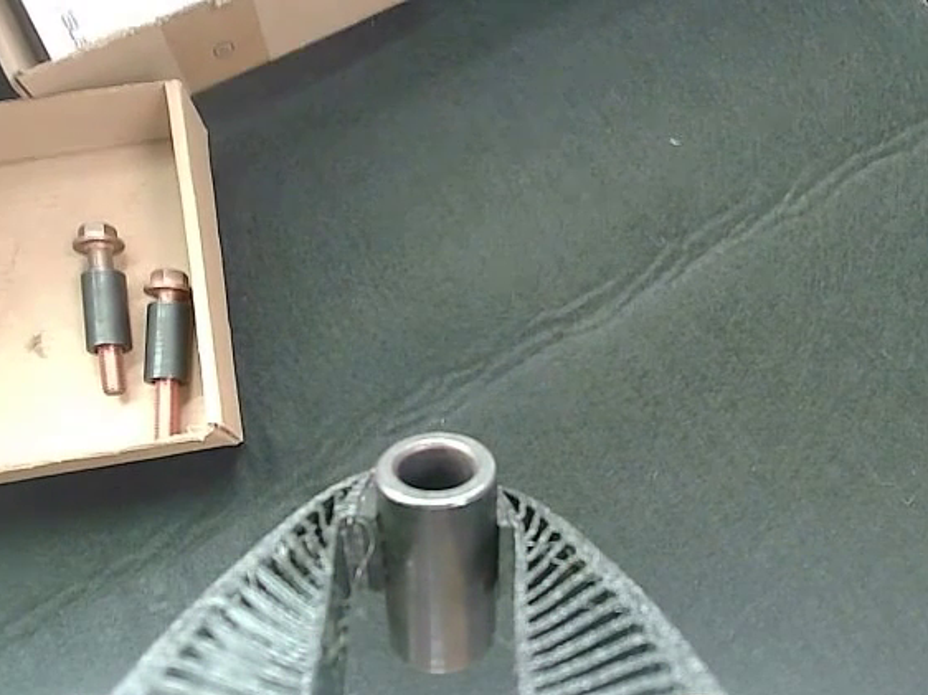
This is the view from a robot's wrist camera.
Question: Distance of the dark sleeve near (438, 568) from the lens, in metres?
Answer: It's 0.118 m away.

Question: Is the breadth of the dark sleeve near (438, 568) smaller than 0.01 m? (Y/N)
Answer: N

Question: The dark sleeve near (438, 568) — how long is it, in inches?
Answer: 1.6 in or so.

